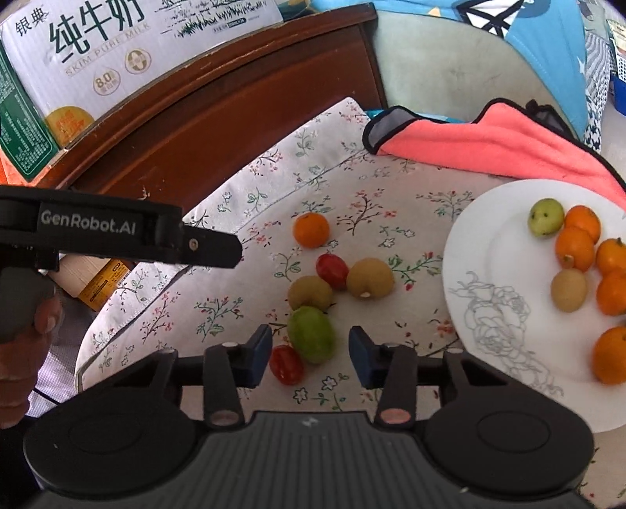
### 2 inches: is the green fruit seen at [309, 329] wider than that?
no

### Which object, the milk carton box seen at [161, 36] or the green fruit seen at [309, 329], has more distance to the camera? Tell me briefly.
Probably the milk carton box.

